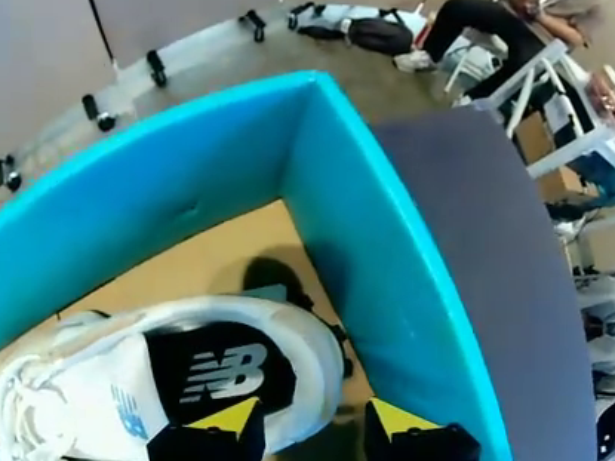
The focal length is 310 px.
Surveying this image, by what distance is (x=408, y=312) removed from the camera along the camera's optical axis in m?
0.13

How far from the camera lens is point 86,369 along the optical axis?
11.4 cm

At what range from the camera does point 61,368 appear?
4.35 inches

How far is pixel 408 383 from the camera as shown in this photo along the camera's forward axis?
0.16 metres

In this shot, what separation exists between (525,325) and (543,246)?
4.18 inches

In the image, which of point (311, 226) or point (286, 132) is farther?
point (311, 226)

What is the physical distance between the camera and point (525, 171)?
0.34m

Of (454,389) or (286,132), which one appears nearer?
(454,389)

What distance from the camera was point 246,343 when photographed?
17.1 cm

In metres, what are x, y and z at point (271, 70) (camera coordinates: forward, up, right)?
(1.274, 0.729, -0.159)

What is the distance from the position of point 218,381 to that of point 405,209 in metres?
0.14

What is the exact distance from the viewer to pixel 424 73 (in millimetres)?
1467

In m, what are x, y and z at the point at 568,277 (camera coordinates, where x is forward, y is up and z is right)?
(0.304, -0.044, 0.344)

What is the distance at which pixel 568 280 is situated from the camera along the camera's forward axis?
30.2 cm

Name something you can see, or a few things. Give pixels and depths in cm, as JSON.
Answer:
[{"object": "shoe", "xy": [104, 402], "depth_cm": 10.5}, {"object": "box wall", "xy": [391, 270], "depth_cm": 13.2}]

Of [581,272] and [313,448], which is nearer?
[313,448]

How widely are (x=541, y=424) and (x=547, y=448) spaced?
48 mm

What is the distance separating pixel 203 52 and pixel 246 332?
1464mm
